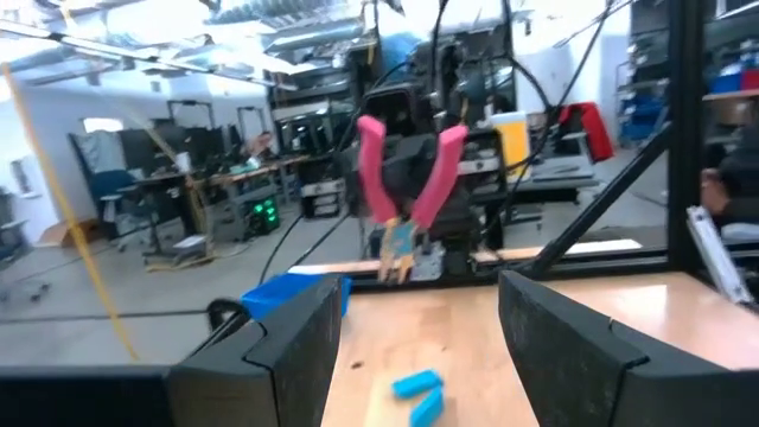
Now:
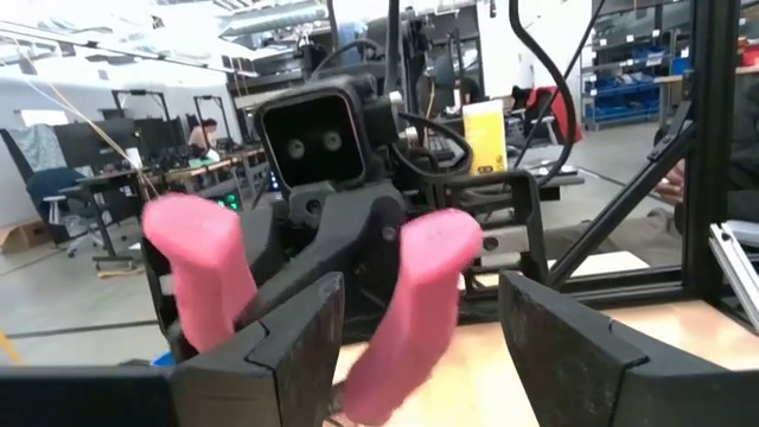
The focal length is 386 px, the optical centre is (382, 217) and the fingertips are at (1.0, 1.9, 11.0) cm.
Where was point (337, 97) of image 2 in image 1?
[404, 94]
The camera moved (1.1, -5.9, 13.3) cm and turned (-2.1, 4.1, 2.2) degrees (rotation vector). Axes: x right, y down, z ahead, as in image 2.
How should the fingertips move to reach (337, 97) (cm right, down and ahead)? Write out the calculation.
In image 1: (404, 94)
Lens distortion: small
Without the rotation = (404, 94) rotated by (2.1, -4.1, -2.2) degrees = (371, 78)
Parallax in x = 371 − 337 = 34 px
Pixels from centre = 371 − 382 = -11 px
Depth = (focal length × move right − pixels from centre × move ahead) / parallax = (386 × 1.1 − (-11) × 13.3) / 34 = (424.6 − (-146.3)) / 34 = 570.9 / 34 = 16.8 cm
Right of the camera = (x − centre x) × depth / focal length = (337 − 382) × 16.8 / 386 = -2.0 cm
Down from the camera = (y − centre y) × depth / focal length = (97 − 217) × 16.8 / 386 = -5.2 cm
From the fingertips = (right, down, depth) − fingertips = (-2.0, -5.2, 16.8) − (1.0, 1.9, 11.0) = (-3.0, -7.1, 5.8) cm
Between the fingers? no
